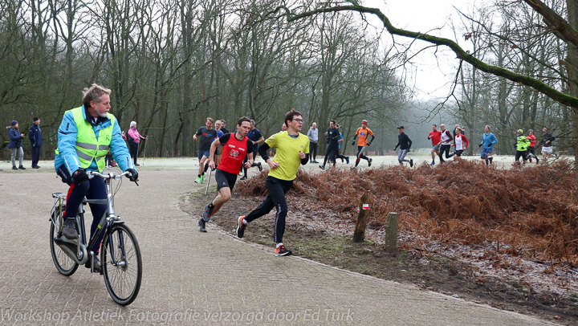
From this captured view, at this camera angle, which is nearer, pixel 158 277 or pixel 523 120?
pixel 158 277

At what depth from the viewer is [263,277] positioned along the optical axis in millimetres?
5441

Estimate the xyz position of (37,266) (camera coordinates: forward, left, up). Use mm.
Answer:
(5352, 2669, -1103)

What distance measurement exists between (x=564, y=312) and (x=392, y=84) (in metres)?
5.95

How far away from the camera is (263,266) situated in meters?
5.96

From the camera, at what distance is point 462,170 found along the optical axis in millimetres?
16875

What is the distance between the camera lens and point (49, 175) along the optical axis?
55.8 feet

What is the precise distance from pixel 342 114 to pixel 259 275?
39.7 m

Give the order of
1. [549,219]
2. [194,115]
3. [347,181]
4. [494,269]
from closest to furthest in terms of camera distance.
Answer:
[494,269], [549,219], [347,181], [194,115]

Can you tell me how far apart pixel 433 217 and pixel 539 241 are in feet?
14.7

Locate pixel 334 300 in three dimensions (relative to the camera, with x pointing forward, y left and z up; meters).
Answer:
(4.75, -0.43, -1.30)

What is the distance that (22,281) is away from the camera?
4809 mm

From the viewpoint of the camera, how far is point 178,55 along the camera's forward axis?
37.9 meters

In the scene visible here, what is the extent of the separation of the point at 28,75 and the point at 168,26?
11.5 metres

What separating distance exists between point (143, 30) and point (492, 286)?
32985 millimetres

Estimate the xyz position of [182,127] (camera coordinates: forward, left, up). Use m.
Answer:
(39.78, 8.39, 2.82)

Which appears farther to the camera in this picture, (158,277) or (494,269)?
(494,269)

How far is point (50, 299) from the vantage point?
430 centimetres

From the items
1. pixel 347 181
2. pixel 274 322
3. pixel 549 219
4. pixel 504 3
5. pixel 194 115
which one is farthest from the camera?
pixel 194 115

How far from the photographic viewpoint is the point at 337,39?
39625 mm

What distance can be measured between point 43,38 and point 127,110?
8.09 m

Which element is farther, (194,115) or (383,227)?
(194,115)

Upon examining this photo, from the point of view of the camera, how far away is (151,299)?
174 inches
